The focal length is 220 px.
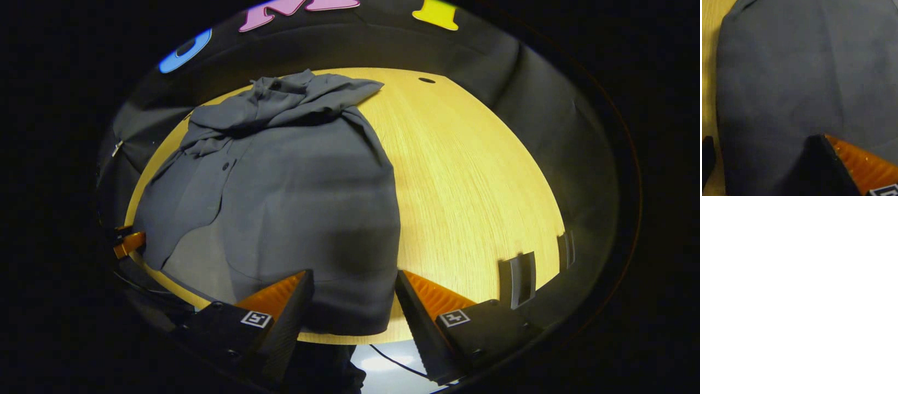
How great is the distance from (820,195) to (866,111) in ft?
0.261

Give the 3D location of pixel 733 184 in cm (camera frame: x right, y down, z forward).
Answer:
(-4.2, 7.0, 13.3)

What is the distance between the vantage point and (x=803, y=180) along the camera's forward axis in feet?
0.460

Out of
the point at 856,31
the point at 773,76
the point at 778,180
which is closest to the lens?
the point at 778,180

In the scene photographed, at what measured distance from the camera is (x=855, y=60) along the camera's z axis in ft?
0.600

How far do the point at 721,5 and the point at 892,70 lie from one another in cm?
19.2

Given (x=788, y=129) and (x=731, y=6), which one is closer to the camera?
(x=788, y=129)

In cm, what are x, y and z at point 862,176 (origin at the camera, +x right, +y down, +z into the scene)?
(3.3, 4.7, 10.1)

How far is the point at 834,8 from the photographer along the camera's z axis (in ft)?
0.677

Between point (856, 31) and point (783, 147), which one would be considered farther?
point (856, 31)

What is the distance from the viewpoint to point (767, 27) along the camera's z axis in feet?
0.610

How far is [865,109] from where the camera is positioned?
0.166 metres

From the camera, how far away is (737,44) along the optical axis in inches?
6.76

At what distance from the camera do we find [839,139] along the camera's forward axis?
156 mm

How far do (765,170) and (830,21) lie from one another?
0.161 meters

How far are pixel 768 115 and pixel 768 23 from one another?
9.9 cm

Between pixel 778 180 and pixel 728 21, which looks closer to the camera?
pixel 778 180

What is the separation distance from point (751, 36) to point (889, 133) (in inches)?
5.89

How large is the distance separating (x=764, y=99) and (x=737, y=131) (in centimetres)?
3.4

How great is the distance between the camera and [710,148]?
0.444ft

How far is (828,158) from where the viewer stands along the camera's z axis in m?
0.125

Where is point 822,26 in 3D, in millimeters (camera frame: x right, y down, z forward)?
(23, -76, 194)

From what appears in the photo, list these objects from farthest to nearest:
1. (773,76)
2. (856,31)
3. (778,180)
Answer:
(856,31) → (773,76) → (778,180)
